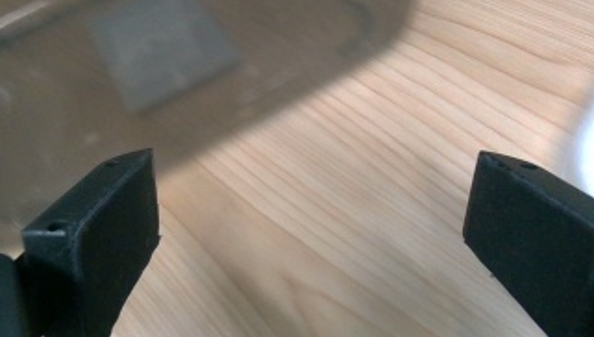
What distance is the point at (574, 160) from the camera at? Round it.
About 13 centimetres
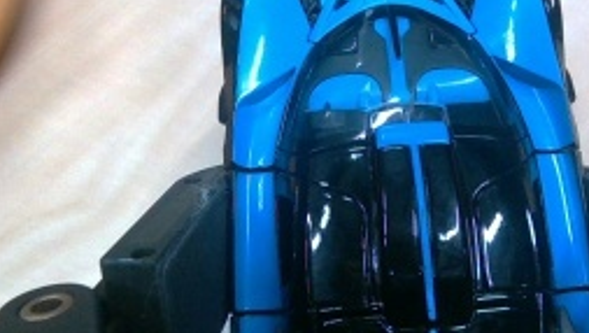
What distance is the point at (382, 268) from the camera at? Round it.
About 7 centimetres
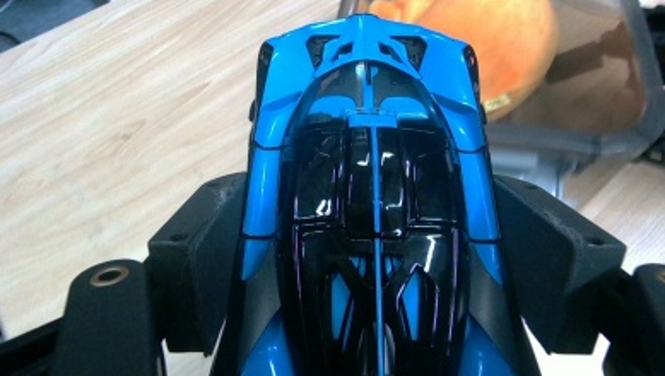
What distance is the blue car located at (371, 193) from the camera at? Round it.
About 8 centimetres
